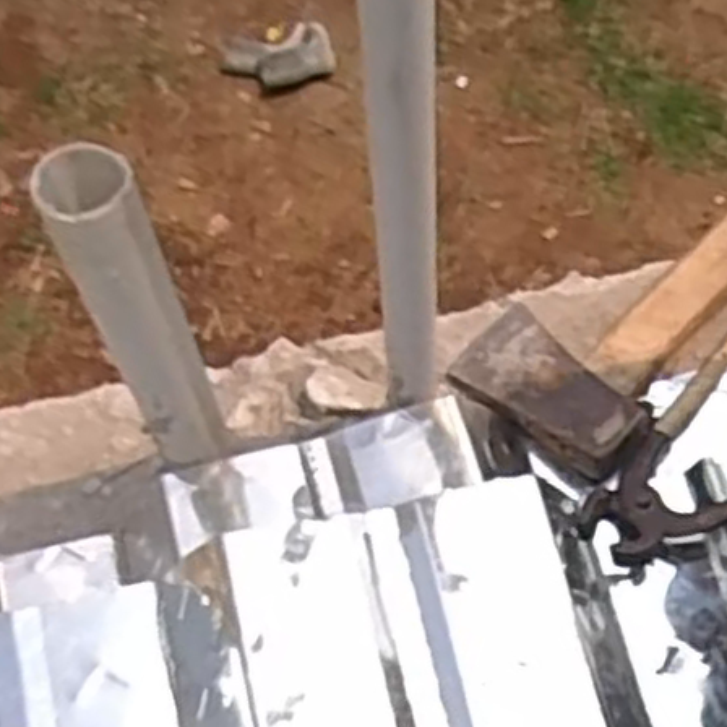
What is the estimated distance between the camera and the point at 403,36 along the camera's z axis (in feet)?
1.161

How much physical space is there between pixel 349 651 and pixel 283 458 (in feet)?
0.339

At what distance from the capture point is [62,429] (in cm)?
59.9

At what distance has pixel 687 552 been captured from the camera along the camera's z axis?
54.5cm

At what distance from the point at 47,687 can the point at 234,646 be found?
0.090 metres

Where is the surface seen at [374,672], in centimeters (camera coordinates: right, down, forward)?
(0.4, 12.8, 47.3)

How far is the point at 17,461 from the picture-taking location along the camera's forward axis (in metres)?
0.595

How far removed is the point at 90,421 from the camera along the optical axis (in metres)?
0.600

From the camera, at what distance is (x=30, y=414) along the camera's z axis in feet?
1.973

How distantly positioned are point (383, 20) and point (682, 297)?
28.7 cm

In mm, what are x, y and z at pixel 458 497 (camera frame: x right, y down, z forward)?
(42, 60, 514)

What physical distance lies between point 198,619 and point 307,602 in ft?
0.169

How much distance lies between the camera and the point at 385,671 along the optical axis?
474mm

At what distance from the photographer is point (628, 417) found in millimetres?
551

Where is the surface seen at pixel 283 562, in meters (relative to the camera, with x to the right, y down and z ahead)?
(-0.034, 0.084, 0.491)

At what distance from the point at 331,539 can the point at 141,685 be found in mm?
105

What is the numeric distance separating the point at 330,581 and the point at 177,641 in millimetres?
76

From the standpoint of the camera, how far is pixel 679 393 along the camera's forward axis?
0.587 m
